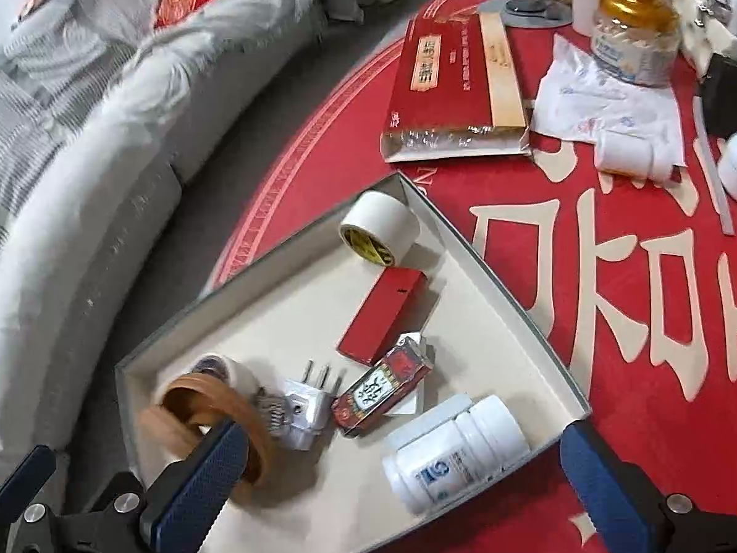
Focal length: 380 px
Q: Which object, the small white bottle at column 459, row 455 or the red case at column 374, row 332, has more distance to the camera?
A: the red case
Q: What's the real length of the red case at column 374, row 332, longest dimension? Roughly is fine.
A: 7 cm
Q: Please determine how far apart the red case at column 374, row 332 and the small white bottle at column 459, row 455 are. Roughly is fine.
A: 9 cm
